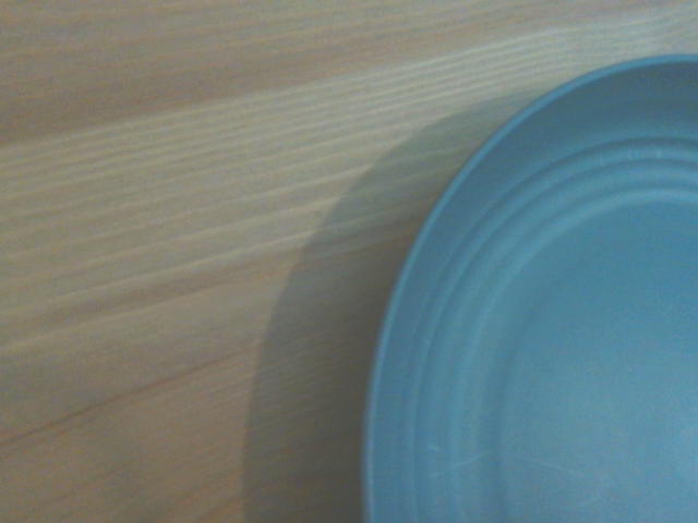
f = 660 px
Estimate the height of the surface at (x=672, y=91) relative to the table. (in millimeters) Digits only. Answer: 22
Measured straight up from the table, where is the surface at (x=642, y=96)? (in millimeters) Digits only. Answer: 21
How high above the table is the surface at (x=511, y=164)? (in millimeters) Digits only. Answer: 20
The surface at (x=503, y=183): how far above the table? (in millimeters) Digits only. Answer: 17
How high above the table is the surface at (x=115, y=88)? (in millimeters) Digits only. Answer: 0
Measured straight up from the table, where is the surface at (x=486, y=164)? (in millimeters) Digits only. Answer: 26
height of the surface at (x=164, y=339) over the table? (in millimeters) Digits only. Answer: 0
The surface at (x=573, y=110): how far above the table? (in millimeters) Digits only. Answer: 23
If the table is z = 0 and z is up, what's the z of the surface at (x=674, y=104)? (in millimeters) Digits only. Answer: 19
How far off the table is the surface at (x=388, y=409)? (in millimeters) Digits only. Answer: 19
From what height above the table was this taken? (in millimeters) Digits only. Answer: 155
